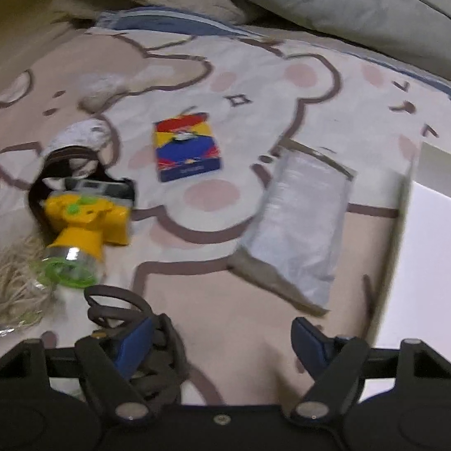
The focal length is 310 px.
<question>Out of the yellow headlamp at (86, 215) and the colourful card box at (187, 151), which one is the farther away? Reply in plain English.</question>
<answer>Of the yellow headlamp at (86, 215) and the colourful card box at (187, 151), the one with the larger depth is the colourful card box.</answer>
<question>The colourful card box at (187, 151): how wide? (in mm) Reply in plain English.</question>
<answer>Measured across, the colourful card box at (187, 151) comes to 61 millimetres.</answer>
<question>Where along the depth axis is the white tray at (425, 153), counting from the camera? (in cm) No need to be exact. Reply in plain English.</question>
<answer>The white tray at (425, 153) sits 24 centimetres from the camera.</answer>
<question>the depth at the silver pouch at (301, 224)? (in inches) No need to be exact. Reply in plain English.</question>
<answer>The camera sees the silver pouch at (301, 224) at a depth of 9 inches.</answer>
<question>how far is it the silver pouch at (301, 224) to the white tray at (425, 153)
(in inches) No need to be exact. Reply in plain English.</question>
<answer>The silver pouch at (301, 224) and the white tray at (425, 153) sit about 6 inches from each other.</answer>
